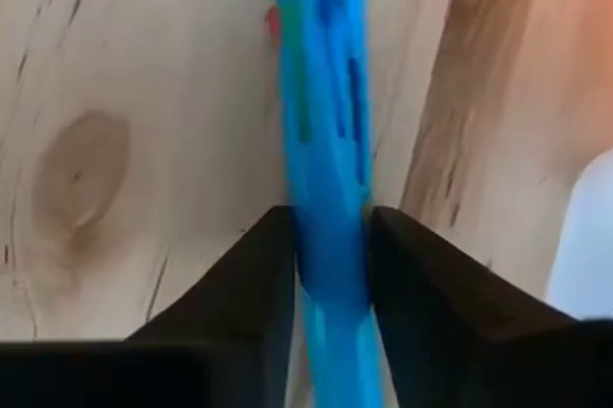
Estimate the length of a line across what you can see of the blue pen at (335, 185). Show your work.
Actual span ~ 1.4 cm
Endpoints: (289, 188), (371, 184)
Apparent span = sqrt((371 - 289)**2 + (188 - 184)**2) = 82 px
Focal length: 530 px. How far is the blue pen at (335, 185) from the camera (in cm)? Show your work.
Depth = focal length * actual span / apparent span = 530 * 1.4 / 82 = 9.0 cm
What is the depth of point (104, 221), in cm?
9.6
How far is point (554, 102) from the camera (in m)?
0.096
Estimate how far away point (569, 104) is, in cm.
9.6
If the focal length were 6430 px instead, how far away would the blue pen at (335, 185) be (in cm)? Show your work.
Depth = focal length * actual span / apparent span = 6430 * 1.4 / 82 = 109.8 cm
